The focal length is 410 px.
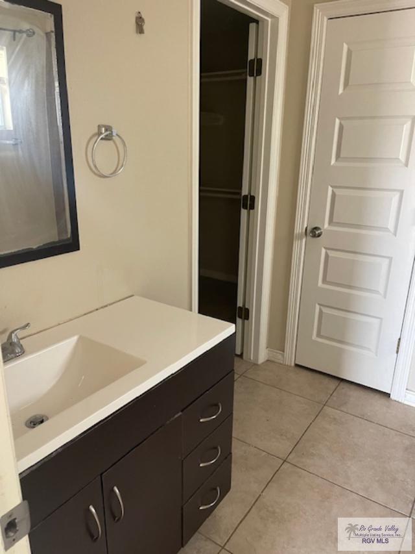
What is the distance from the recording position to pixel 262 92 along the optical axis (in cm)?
238

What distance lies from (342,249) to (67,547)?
2.04 metres

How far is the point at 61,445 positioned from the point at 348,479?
1487mm

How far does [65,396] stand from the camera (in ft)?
4.26

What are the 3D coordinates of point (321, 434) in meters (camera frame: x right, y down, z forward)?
(0.60, 0.83, 2.20)

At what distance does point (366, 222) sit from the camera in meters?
2.36

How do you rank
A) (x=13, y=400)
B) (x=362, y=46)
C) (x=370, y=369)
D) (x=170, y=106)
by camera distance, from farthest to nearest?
(x=370, y=369)
(x=362, y=46)
(x=170, y=106)
(x=13, y=400)

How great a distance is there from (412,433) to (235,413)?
947 mm

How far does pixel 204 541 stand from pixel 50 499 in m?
0.93

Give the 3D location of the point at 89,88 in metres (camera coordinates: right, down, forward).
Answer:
(-0.39, -0.62, 1.37)

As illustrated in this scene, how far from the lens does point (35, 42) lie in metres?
1.19

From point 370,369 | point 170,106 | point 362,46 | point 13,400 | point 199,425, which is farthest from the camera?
point 370,369

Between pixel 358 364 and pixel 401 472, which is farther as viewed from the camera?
pixel 358 364

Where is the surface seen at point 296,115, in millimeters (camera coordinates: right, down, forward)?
(526, -953, 2445)

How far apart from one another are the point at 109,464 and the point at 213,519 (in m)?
0.87

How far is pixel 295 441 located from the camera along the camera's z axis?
2137 mm

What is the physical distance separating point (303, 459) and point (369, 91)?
6.28 feet

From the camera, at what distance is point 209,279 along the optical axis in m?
4.51

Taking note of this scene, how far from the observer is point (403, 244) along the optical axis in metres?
2.27

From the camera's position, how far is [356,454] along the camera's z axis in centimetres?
206

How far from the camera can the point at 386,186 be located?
2256 mm

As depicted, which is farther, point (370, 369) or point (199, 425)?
point (370, 369)
